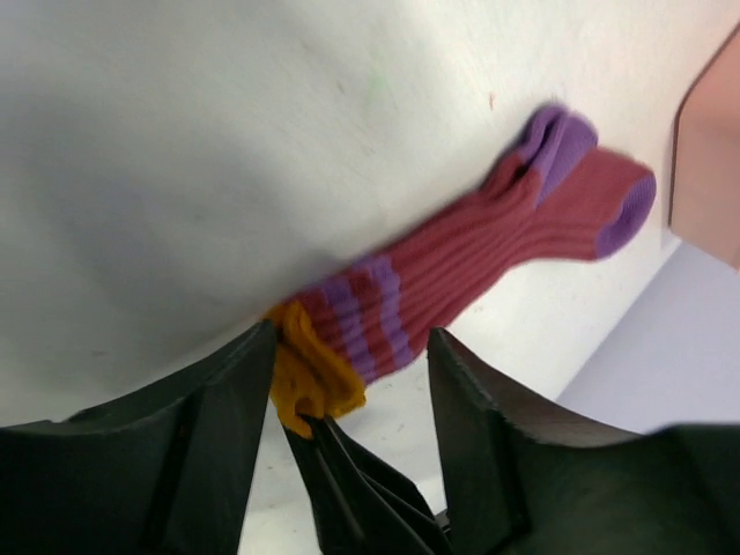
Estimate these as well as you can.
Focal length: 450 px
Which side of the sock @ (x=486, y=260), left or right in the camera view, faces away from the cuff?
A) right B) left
A
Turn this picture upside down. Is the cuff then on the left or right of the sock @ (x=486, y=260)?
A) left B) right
B
